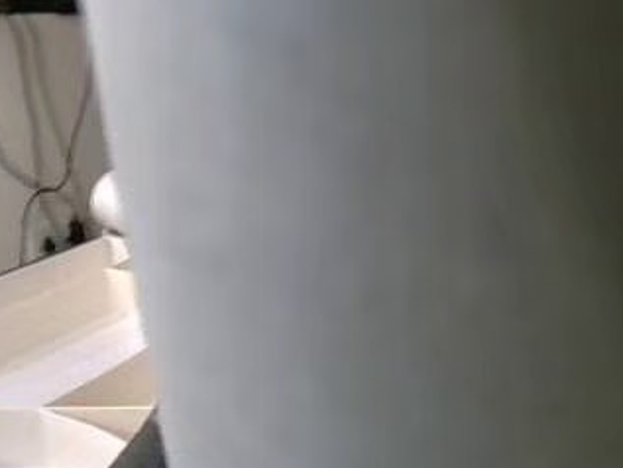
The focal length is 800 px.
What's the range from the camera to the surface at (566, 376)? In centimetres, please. 6.8 cm
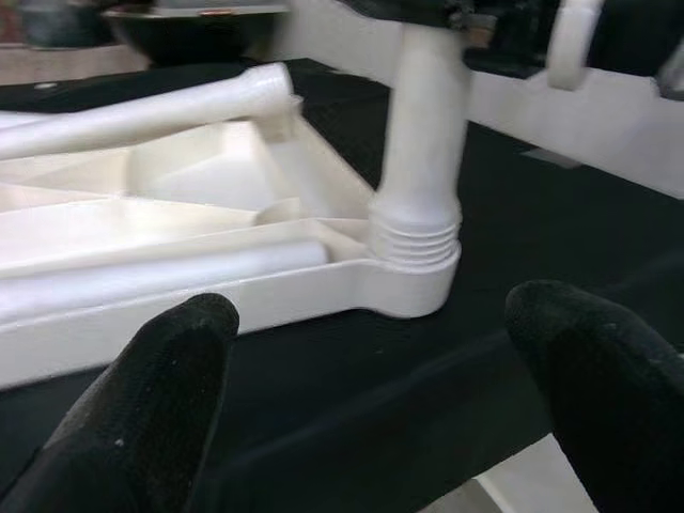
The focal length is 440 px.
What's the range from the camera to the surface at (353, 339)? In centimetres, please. 25.0 cm
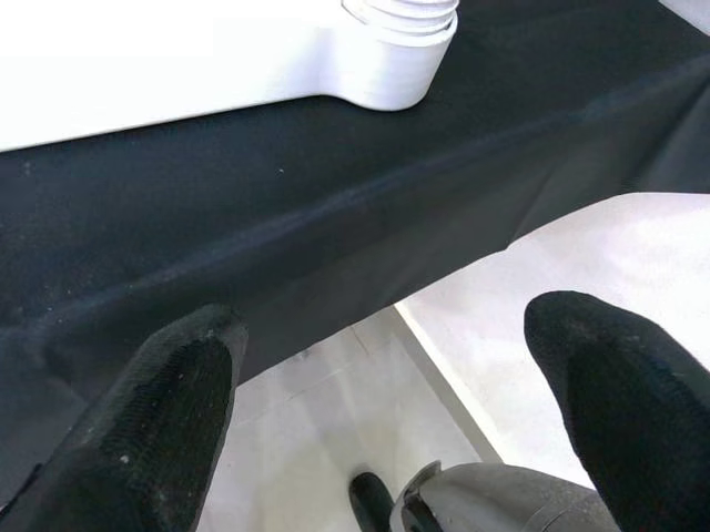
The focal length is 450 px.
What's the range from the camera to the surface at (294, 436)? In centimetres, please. 78.8 cm
